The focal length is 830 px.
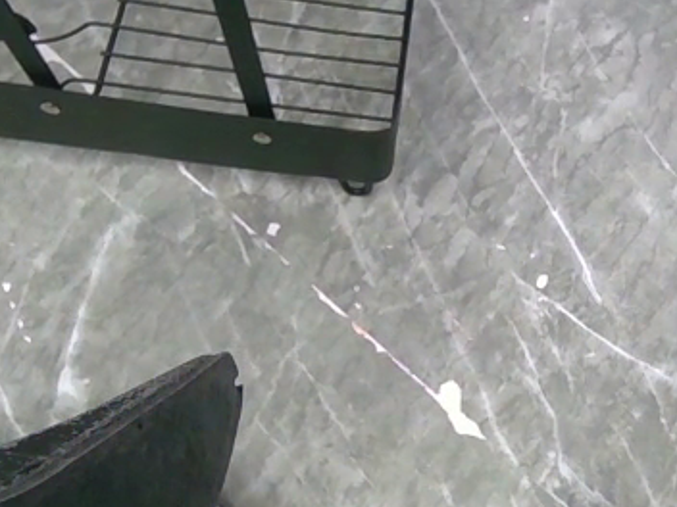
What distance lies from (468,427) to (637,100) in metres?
0.222

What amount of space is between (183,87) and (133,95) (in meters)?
0.026

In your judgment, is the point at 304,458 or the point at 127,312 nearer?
the point at 304,458

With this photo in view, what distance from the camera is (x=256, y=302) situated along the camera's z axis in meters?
0.430

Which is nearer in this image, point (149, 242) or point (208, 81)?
point (149, 242)

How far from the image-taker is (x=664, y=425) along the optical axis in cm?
39.6

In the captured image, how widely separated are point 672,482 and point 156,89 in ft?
1.115

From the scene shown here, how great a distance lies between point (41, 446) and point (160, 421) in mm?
19

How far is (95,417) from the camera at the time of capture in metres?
0.117

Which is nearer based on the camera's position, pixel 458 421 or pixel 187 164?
pixel 458 421

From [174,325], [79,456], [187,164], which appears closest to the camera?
[79,456]

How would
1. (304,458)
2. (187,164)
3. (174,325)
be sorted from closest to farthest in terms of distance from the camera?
(304,458), (174,325), (187,164)

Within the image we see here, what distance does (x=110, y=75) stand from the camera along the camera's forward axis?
0.485m

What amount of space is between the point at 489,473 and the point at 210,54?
0.906 feet

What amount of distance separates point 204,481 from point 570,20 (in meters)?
0.432

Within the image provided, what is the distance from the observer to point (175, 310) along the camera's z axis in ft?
1.410

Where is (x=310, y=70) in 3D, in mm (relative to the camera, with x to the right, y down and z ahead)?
(-13, -103, 484)

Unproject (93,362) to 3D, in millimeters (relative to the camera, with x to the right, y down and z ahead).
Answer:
(-113, 52, 421)

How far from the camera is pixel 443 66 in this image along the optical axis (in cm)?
48.5

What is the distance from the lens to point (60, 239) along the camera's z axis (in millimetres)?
447

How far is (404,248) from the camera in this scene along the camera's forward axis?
439 mm

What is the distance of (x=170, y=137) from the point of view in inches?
16.57

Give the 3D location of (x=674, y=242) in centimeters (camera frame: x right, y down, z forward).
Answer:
(18.5, -0.6, 43.6)
